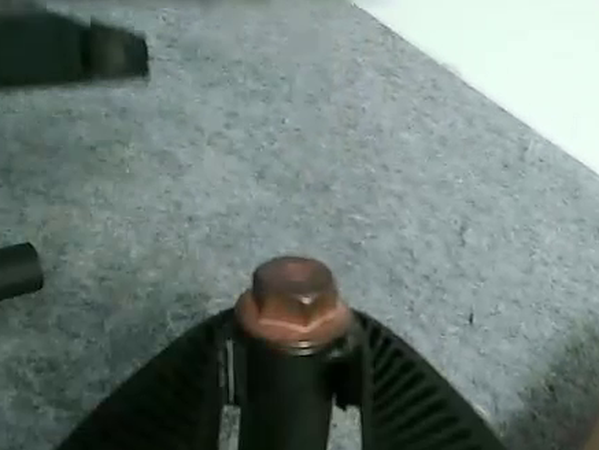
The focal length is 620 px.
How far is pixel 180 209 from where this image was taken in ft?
0.887

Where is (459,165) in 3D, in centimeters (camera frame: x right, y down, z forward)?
(9.8, -3.6, 37.2)

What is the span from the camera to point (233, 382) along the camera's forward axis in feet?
0.379

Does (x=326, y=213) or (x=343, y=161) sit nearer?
(x=326, y=213)

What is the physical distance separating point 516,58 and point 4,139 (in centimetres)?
33.3

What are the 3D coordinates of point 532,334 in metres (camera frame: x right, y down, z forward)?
(0.110, 0.052, 0.290)

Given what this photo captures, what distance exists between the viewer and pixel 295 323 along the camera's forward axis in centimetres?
11.3

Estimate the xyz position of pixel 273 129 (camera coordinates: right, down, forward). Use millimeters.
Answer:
(-14, -51, 333)

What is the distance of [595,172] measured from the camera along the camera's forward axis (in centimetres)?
42.8

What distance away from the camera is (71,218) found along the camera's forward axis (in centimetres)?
24.8

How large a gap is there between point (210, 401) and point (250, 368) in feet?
0.056

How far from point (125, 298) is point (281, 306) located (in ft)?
0.440

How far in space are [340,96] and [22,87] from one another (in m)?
0.263

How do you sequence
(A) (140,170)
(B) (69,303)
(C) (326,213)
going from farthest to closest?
(C) (326,213), (A) (140,170), (B) (69,303)

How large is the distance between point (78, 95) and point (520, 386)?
0.793ft

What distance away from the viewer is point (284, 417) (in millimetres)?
116

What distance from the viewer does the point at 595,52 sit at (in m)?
0.399

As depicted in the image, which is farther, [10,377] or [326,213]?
[326,213]

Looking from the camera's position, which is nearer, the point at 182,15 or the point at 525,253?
the point at 525,253

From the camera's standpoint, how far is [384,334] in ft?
0.386

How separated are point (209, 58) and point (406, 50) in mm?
168

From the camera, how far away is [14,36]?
133 mm

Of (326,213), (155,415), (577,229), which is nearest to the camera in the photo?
(155,415)
